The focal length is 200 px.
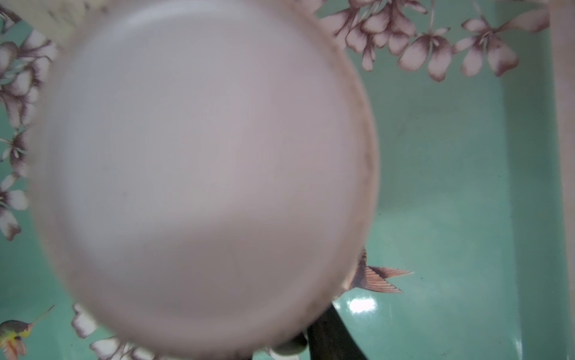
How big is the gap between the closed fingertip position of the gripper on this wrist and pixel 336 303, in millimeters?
69

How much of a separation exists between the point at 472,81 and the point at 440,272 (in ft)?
0.39

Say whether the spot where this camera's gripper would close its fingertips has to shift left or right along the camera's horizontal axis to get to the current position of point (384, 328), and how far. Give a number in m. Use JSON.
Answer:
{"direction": "right", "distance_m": 0.071}

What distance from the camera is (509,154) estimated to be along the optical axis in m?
0.13

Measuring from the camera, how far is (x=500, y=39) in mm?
129

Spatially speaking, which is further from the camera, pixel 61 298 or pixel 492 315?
pixel 61 298

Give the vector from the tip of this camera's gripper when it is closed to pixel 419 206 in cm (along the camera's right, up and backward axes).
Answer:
(9.3, 3.0, -4.0)

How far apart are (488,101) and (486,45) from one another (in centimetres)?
3.4

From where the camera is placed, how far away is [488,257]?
0.432ft

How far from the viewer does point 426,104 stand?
134mm

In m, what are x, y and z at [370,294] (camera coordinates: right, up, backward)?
(0.062, -0.077, -0.138)

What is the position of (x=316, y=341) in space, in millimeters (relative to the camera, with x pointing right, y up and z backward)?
(13, -57, -73)

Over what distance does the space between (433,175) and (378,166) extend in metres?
0.04

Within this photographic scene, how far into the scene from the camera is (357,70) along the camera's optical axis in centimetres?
13.7

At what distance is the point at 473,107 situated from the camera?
0.432 feet

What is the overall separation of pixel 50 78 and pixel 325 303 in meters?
0.24

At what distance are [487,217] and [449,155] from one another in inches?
1.77

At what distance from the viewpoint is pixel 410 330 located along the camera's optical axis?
13.6 cm

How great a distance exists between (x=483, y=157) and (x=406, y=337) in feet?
0.40

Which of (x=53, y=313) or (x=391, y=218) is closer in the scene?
(x=391, y=218)

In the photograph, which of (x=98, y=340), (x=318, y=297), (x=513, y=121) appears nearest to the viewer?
(x=318, y=297)

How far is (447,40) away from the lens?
13.2 cm

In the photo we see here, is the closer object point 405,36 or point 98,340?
point 405,36

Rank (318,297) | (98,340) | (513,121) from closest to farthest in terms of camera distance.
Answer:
(318,297) < (513,121) < (98,340)

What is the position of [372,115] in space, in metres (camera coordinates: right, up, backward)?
(0.063, 0.036, -0.137)

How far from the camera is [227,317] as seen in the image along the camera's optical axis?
0.10m

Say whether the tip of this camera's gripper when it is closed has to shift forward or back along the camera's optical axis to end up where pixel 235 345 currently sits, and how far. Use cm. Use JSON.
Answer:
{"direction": "back", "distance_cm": 3.6}
